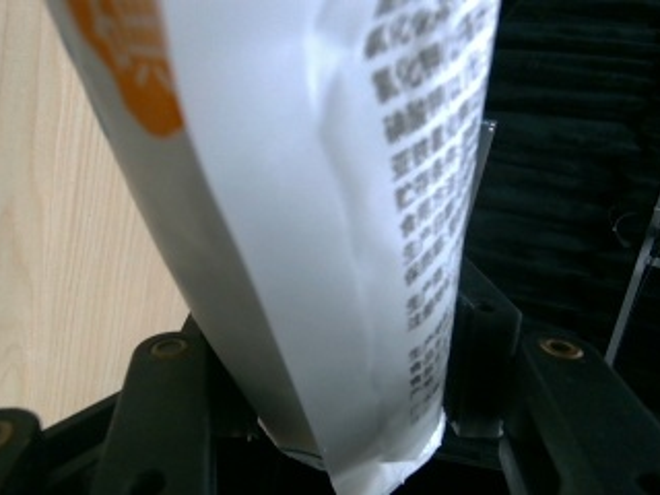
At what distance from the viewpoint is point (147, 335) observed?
0.393 m

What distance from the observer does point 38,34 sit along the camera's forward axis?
19.2cm

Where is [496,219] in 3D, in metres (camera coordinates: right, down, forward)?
(0.818, -0.138, 2.276)

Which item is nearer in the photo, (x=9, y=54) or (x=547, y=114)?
(x=9, y=54)

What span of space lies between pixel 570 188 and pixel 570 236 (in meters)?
0.229

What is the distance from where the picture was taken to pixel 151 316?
0.394 metres

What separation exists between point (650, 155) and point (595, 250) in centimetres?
50.7

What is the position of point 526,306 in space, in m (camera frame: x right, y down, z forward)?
(0.973, 0.292, 2.288)

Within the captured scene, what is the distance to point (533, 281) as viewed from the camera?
2.275 meters

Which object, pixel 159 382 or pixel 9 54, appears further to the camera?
pixel 9 54

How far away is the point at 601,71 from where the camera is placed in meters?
2.219

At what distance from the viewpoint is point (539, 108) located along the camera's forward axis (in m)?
2.234

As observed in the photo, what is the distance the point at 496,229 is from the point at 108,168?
2225mm

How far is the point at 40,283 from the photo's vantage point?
0.231 meters

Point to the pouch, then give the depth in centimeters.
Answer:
[328, 236], 5.1 centimeters

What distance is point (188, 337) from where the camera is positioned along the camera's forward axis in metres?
0.075

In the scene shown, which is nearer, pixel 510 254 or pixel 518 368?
pixel 518 368

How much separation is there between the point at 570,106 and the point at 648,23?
20.67 inches
